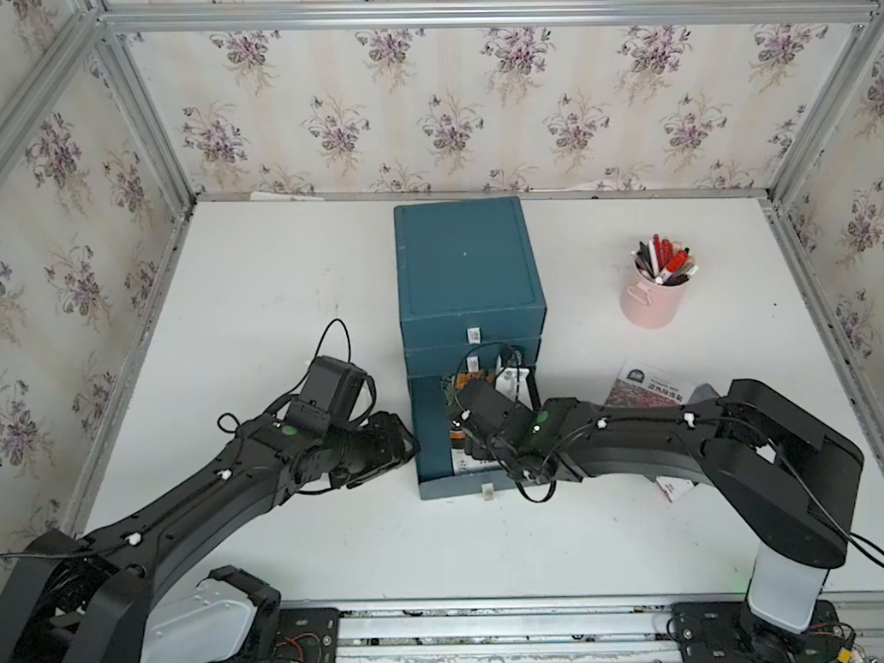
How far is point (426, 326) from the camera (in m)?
0.807
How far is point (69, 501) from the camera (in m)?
0.896
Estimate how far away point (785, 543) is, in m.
0.486
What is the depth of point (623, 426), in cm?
57.9
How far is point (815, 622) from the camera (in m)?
0.755
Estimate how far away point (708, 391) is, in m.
0.954
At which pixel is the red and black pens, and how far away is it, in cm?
(657, 258), 100.1 cm
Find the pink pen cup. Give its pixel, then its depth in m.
(650, 304), 0.973 m
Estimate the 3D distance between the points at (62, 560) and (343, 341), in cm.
39.6
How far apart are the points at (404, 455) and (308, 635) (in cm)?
23.6
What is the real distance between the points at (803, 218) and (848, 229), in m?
0.141
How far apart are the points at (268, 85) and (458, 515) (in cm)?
76.2
